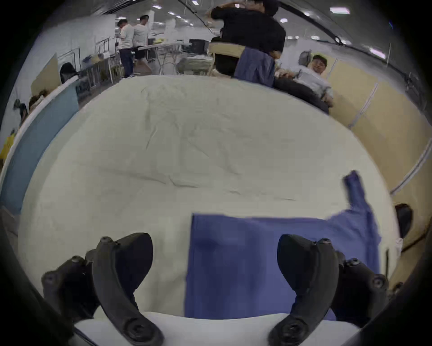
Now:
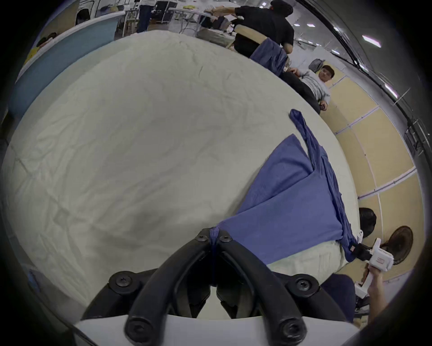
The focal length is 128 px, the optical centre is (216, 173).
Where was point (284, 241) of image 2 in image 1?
out of view
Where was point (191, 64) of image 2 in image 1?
[139, 135]
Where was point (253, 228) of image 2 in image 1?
out of view
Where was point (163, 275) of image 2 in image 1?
on the gripper
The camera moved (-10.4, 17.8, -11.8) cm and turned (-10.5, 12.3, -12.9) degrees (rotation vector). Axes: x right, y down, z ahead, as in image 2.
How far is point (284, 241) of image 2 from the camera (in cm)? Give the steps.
In image 1: out of view, so can't triangulate
Depth by eye ≈ 18.1 cm
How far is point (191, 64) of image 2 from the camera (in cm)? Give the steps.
In image 1: (139, 135)
Lens distortion: too large to triangulate
Depth by eye ≈ 29.4 cm
